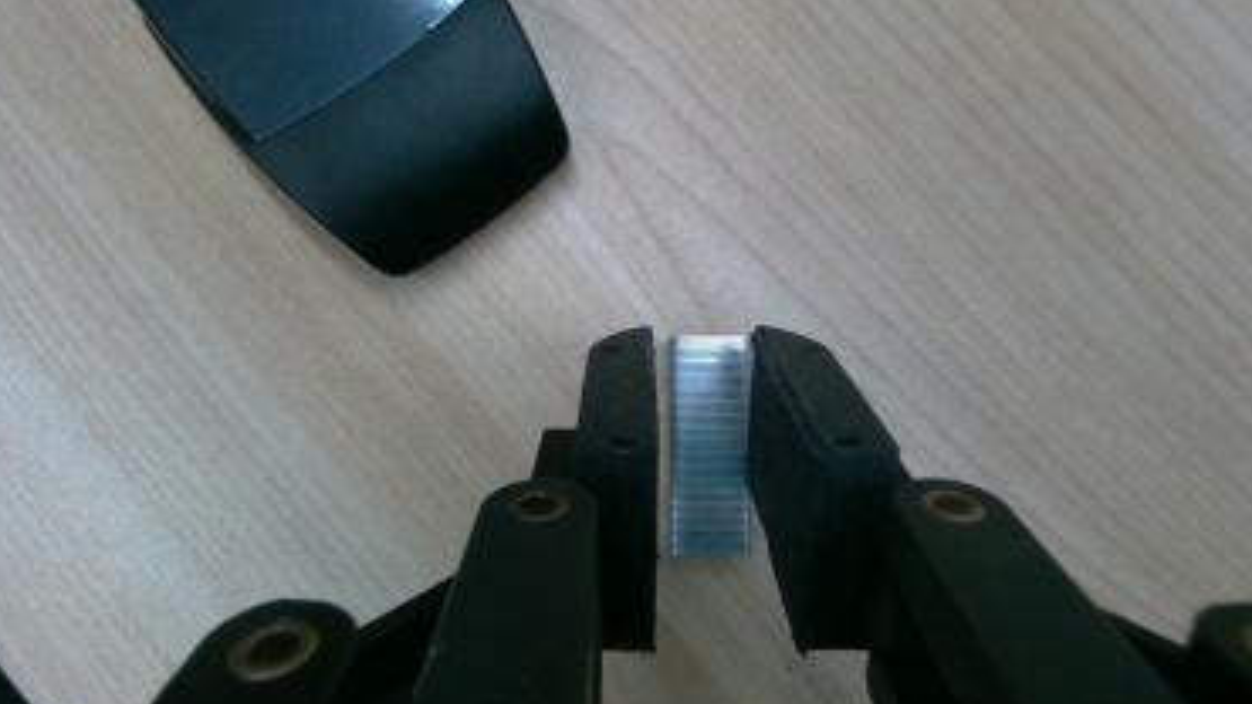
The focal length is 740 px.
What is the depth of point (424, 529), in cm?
12.2
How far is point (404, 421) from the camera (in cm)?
12.4
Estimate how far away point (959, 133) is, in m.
0.130
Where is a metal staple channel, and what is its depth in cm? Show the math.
Location: (708, 360)
Edges: (710, 336), (710, 553)
Apparent span = 553 - 336 = 217 px
True span ≈ 3.2 cm
Distance from the camera = focal length * true span / apparent span = 740 * 3.2 / 217 = 10.9 cm
